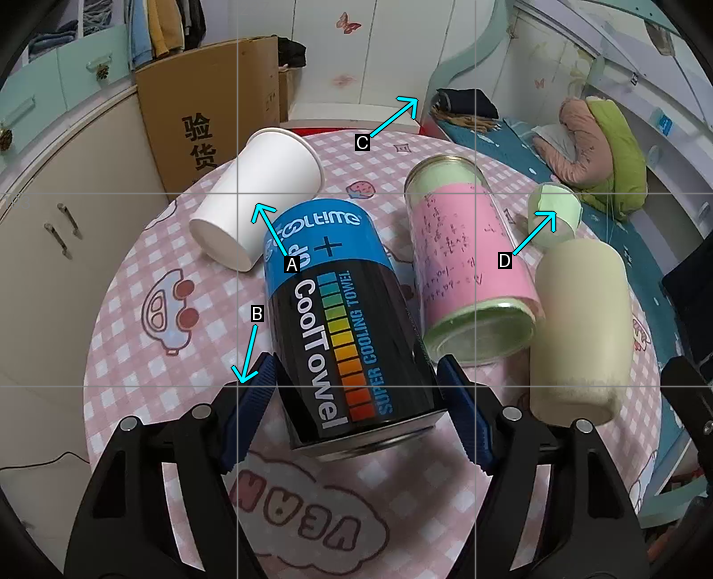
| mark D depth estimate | 19 centimetres. |
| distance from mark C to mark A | 158 centimetres. |
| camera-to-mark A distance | 15 centimetres. |
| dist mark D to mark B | 26 centimetres. |
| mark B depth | 9 centimetres. |
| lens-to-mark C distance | 129 centimetres. |
